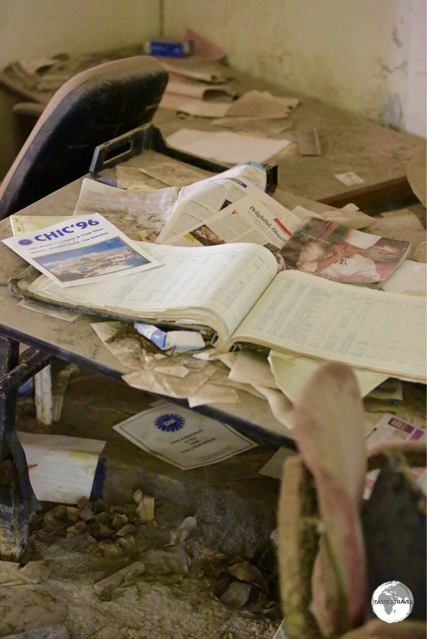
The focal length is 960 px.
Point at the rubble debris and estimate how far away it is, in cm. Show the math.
Position in the image: (119, 577)
Endpoints: (94, 591), (144, 565)
Span in pixels = √((144 − 94)² + (591 − 565)²) = 56 px
Physical span ≈ 11.9 cm
Distance from the camera = focal length × physical span ÷ span in pixels = 960 × 11.9 ÷ 56 = 204.0 cm
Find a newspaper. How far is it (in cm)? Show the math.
Position in the image: (228, 216)
Endpoints: (172, 214), (298, 218)
Span in pixels = √((298 − 172)² + (218 − 214)²) = 126 px
Physical span ≈ 26.2 cm
Distance from the camera = focal length × physical span ÷ span in pixels = 960 × 26.2 ÷ 126 = 199.6 cm
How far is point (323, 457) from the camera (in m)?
1.244
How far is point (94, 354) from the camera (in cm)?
164.7
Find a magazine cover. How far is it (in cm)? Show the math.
Position in the image: (343, 253)
Endpoints: (285, 245), (401, 260)
Span in pixels = √((401 − 285)² + (260 − 245)²) = 117 px
Physical span ≈ 23.4 cm
Distance from the camera = focal length × physical span ÷ span in pixels = 960 × 23.4 ÷ 117 = 192.0 cm
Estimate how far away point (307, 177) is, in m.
2.731
